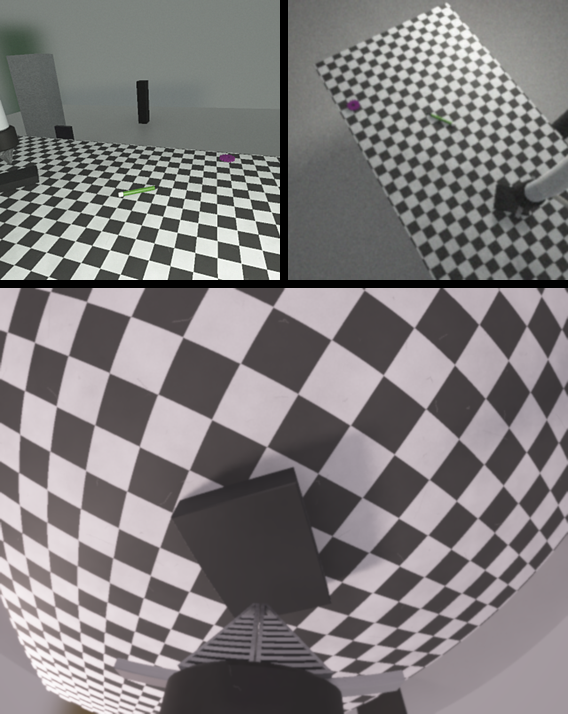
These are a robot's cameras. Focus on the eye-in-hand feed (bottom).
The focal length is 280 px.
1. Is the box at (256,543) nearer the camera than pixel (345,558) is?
Yes.
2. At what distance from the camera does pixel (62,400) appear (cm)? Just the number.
13.2
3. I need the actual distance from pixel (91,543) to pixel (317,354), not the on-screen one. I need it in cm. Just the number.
21.4
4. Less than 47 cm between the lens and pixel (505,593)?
Yes.
